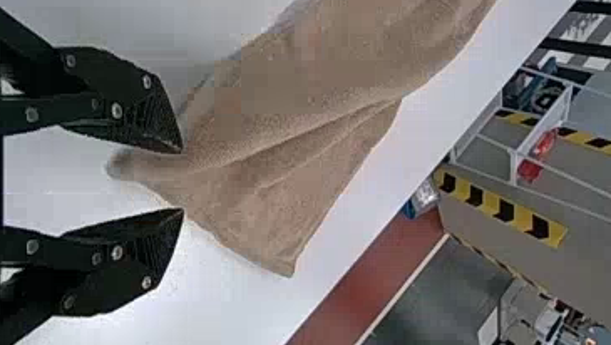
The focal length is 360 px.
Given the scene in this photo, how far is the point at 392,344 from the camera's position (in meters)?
3.364

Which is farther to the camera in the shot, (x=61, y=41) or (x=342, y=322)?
(x=342, y=322)

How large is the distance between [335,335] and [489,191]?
55.21 inches

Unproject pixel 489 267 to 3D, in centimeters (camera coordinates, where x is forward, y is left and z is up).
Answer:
(451.7, -231.6, -119.2)

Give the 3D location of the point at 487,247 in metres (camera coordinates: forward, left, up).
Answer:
(2.549, -1.293, -0.529)

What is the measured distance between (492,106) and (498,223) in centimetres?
76.2

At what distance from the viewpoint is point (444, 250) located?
3201mm

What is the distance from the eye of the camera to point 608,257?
5.705 ft

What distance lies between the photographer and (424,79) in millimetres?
452

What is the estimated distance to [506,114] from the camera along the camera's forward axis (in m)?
2.433

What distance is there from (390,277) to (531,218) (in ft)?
3.519

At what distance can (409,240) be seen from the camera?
2.629m

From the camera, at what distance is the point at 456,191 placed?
2.293 meters

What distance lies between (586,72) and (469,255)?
2025 mm

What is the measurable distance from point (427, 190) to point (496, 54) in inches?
65.82

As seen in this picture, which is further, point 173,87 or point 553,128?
point 553,128

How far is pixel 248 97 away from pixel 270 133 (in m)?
0.036

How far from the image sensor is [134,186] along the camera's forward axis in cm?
29.1

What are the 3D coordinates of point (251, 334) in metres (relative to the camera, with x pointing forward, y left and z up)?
(0.470, 0.070, -0.211)

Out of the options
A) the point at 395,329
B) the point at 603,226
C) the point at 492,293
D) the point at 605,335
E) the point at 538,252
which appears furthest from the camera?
the point at 605,335

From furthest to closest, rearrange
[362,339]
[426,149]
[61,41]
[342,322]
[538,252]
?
[362,339] → [342,322] → [538,252] → [426,149] → [61,41]

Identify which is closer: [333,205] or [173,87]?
[173,87]

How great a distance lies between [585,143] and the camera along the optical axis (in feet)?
6.956
